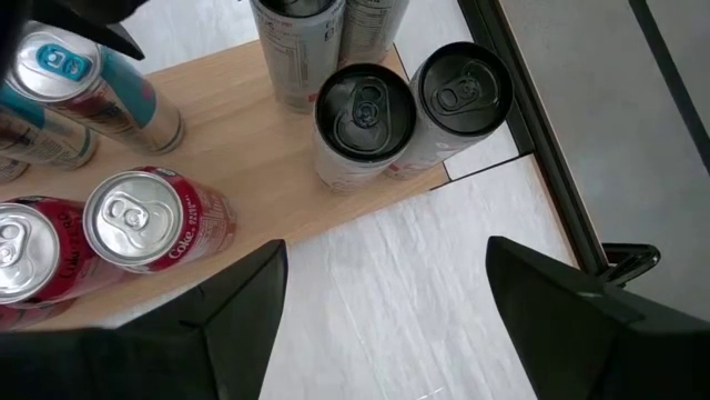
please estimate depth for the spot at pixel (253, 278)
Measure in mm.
77 mm.
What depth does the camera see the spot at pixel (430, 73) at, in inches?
7.6 in.
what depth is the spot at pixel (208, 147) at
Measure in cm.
32.8 cm.
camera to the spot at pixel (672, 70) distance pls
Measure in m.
1.388 m.
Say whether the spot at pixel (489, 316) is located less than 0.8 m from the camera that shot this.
Yes.
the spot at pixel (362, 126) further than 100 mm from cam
Yes.
